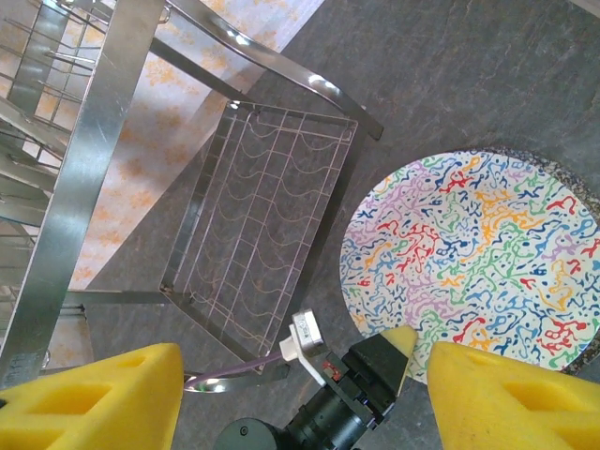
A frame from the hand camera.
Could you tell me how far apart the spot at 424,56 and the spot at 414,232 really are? 0.256 m.
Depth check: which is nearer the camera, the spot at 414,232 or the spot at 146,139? The spot at 414,232.
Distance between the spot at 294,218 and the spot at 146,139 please 0.361 m.
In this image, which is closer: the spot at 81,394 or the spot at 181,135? The spot at 81,394.
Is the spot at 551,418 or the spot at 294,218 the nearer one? The spot at 551,418.
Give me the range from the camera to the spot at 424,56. 0.510 m.
